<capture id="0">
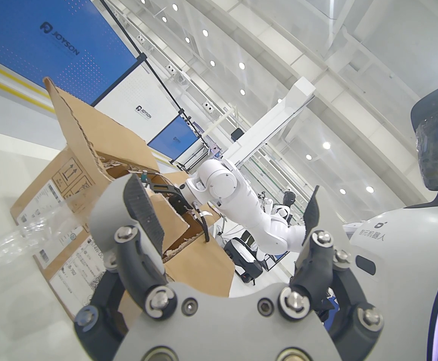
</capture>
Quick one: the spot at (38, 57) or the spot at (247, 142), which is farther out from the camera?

the spot at (247, 142)

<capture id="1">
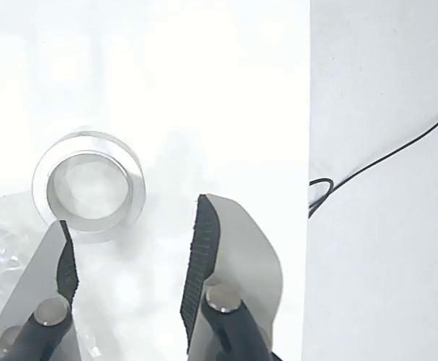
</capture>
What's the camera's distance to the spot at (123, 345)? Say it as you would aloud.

nineteen centimetres

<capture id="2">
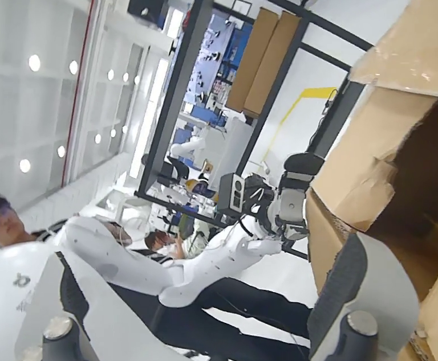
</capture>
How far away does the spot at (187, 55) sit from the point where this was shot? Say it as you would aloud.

ninety-seven centimetres

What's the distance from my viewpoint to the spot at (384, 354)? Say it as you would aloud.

seven centimetres

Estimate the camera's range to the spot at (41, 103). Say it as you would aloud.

four hundred eighty-five centimetres

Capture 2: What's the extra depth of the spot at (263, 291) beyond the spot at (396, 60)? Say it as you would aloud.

eighty-three centimetres

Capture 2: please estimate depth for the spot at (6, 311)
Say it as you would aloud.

twenty-eight centimetres

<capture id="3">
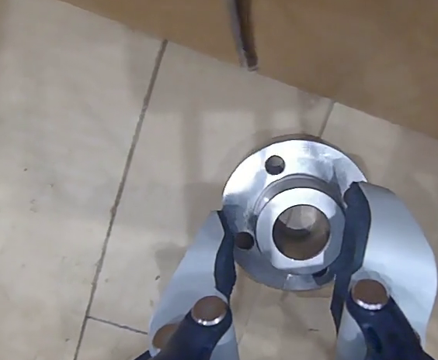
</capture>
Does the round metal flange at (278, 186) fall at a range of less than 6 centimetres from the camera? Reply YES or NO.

NO

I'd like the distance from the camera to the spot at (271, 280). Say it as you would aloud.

thirteen centimetres

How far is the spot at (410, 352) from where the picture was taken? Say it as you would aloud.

seven centimetres

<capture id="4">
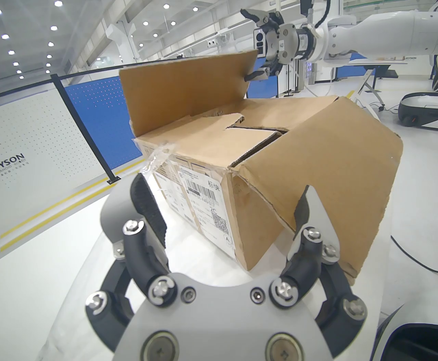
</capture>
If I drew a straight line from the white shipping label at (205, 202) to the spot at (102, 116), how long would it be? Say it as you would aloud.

two hundred sixteen centimetres

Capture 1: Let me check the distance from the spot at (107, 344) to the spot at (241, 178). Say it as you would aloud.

twelve centimetres

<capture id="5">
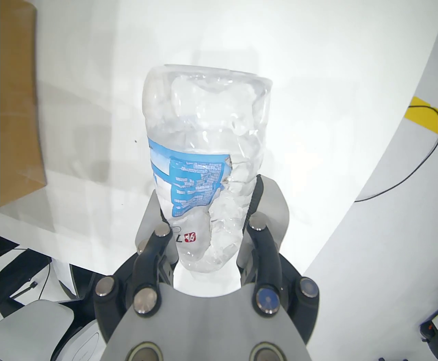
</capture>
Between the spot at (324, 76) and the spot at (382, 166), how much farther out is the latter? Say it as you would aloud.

fifty-seven centimetres

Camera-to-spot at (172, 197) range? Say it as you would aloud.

eight centimetres

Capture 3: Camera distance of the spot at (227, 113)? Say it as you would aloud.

fourteen centimetres

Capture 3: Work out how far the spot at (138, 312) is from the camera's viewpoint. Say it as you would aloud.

sixteen centimetres

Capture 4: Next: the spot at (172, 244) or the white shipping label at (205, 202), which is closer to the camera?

the white shipping label at (205, 202)

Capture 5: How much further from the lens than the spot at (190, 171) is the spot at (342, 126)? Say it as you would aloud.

ten centimetres

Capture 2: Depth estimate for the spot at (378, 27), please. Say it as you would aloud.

one hundred ninety-seven centimetres

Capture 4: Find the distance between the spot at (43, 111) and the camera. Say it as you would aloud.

one hundred thirty-nine centimetres

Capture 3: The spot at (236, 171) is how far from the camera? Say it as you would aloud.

fourteen centimetres

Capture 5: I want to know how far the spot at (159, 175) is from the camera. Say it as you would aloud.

eight centimetres

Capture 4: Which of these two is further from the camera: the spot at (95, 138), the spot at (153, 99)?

the spot at (95, 138)

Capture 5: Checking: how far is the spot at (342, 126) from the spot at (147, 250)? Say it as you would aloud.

twenty-two centimetres

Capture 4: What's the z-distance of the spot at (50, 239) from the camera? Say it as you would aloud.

thirty-five centimetres

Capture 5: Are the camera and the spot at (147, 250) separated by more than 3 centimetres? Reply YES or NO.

YES

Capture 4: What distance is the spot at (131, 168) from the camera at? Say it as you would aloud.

two hundred twelve centimetres

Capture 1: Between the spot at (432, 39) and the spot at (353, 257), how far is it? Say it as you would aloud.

fifty centimetres

